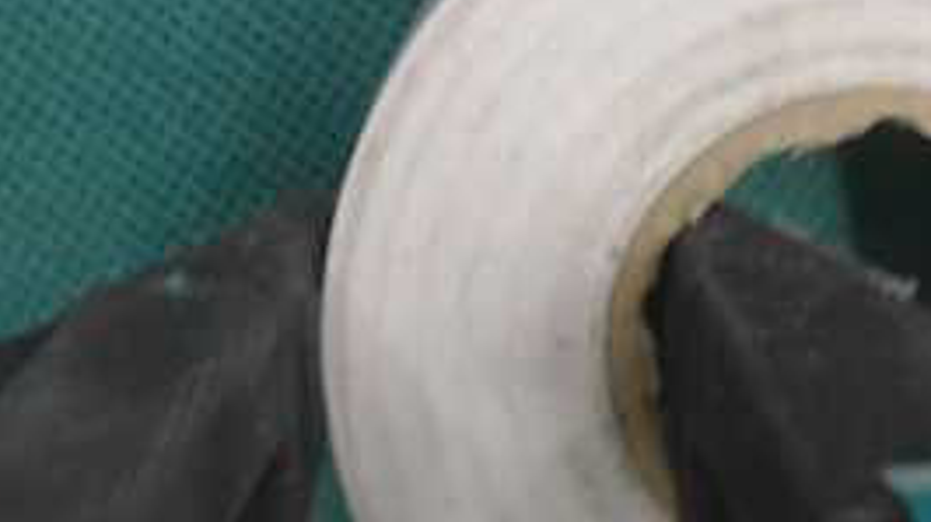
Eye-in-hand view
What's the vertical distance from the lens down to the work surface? 163 mm
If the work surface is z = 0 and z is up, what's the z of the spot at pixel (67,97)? 0 mm
